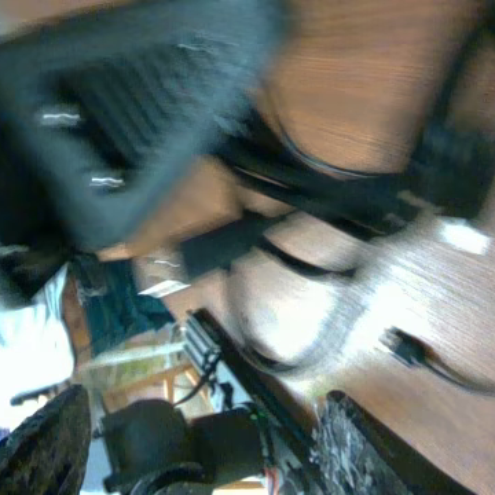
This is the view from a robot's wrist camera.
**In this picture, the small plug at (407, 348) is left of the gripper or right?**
right

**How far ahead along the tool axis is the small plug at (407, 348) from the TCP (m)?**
0.169 m along the approach axis.

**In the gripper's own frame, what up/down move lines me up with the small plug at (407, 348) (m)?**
Move 0.113 m down.

